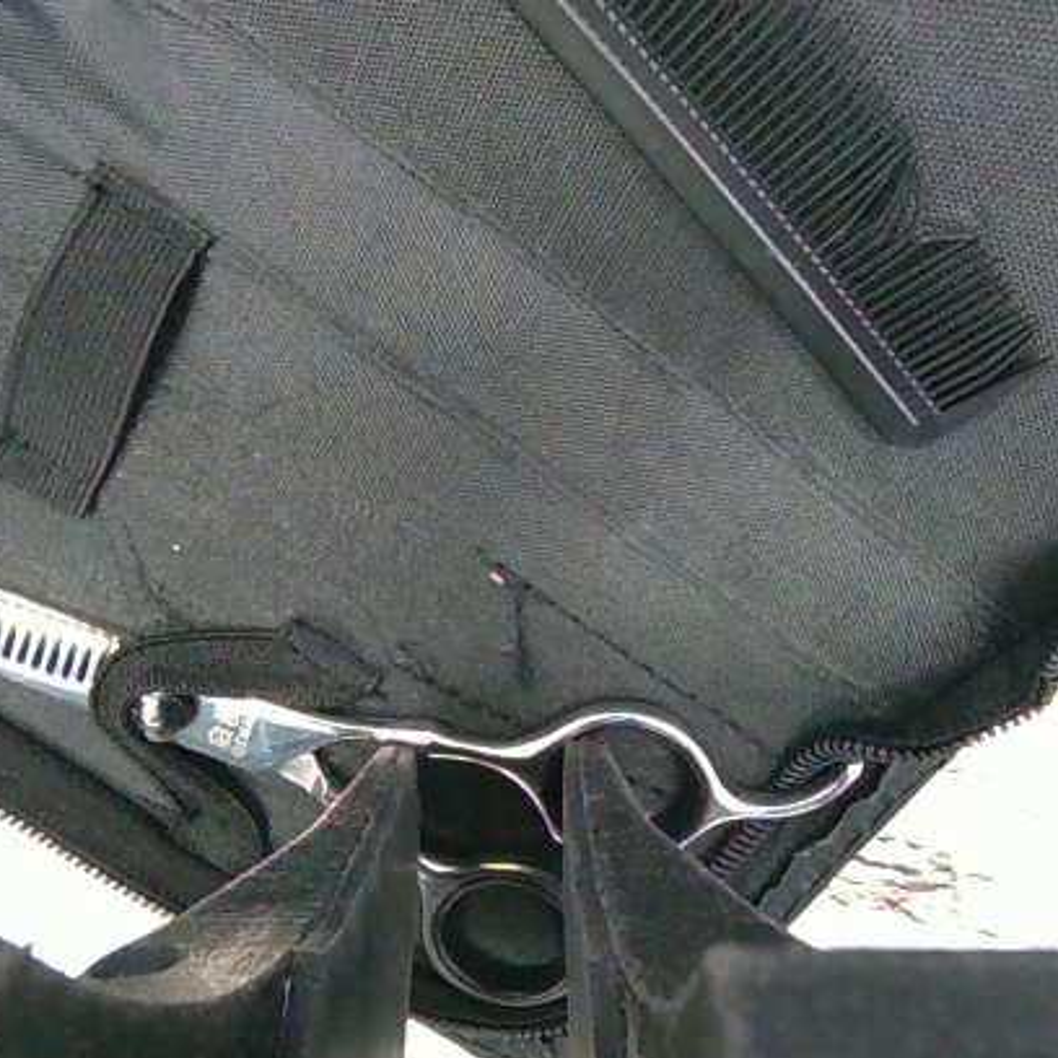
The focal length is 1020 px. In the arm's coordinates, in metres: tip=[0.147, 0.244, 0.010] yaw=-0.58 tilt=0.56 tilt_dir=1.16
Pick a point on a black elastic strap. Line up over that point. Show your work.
Black elastic strap: at (102, 299)
Where the gripper would land: (486, 762)
Error right in the image ~ -0.049 m
Error up in the image ~ 0.065 m
Image right, in the arm's axes = (cos(yaw), sin(yaw)) = (cos(-0.58), sin(-0.58)) = (0.836, -0.548)
Image up, in the arm's axes = (-sin(yaw), cos(yaw)) = (0.548, 0.836)
Move = error right * image right + error up * image up = -0.049 * (0.836, -0.548) + 0.065 * (0.548, 0.836) = (-0.005, 0.081) m
New position = tip + move = (0.147, 0.244) + (-0.005, 0.081) = (0.142, 0.325) m
Distance to move = sqrt((-0.005)**2 + 0.081**2) = 0.081 m
Lined up before moving (within 0.02 m)? 0.081 >= 0.02, so no
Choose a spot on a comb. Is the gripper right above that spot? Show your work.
Comb: at (748, 97)
Where the gripper would land: (486, 762)
Error right in the image ~ 0.032 m
Error up in the image ~ 0.086 m
Image right, in the arm's axes = (cos(yaw), sin(yaw)) = (cos(-0.58), sin(-0.58)) = (0.836, -0.548)
Image up, in the arm's axes = (-sin(yaw), cos(yaw)) = (0.548, 0.836)
Move = error right * image right + error up * image up = 0.032 * (0.836, -0.548) + 0.086 * (0.548, 0.836) = (0.074, 0.054) m
New position = tip + move = (0.147, 0.244) + (0.074, 0.054) = (0.221, 0.298) m
Distance to move = sqrt(0.074**2 + 0.054**2) = 0.092 m
Lined up (within 0.02 m)? 0.092 >= 0.02, so no
